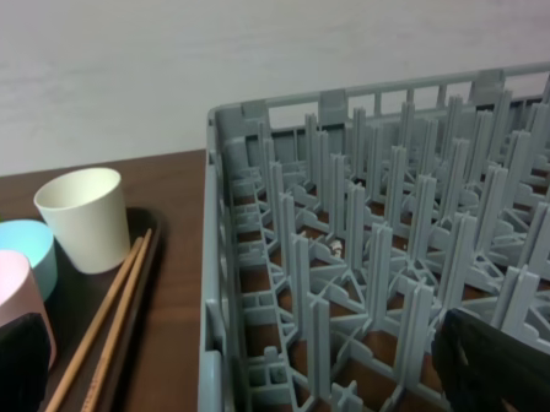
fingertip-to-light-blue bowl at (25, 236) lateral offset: left by 0.21 meters
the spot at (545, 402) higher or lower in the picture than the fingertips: lower
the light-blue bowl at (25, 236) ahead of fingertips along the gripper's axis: 0.26 meters
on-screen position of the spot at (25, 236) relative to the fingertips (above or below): above
